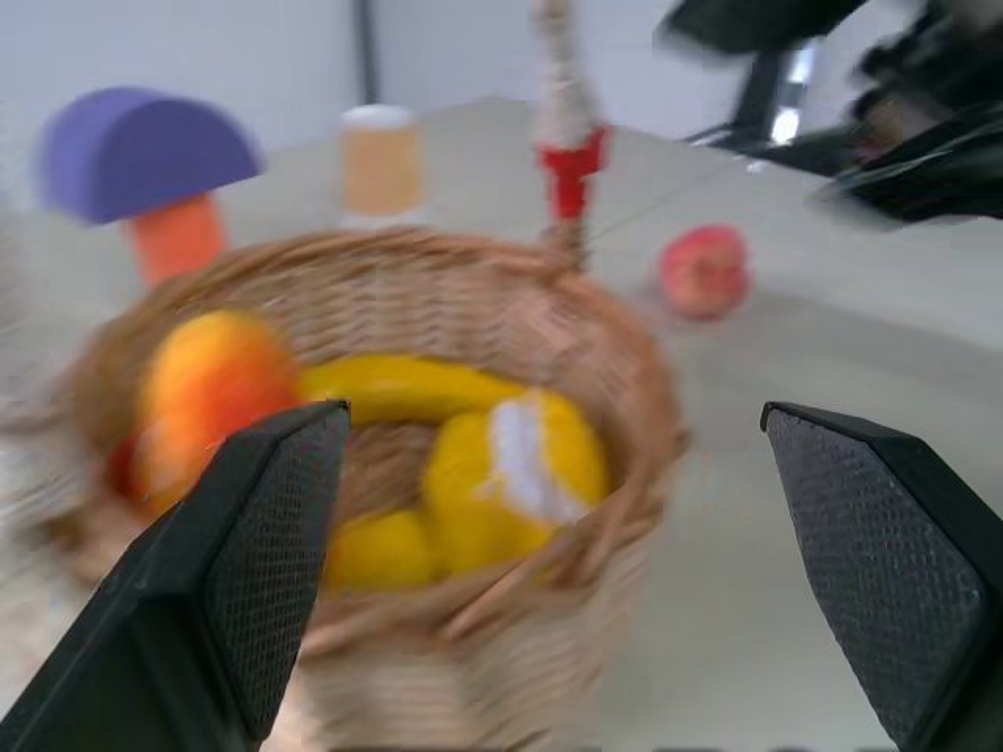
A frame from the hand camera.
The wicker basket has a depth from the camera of 0.254 m.
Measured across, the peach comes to 0.058 m.
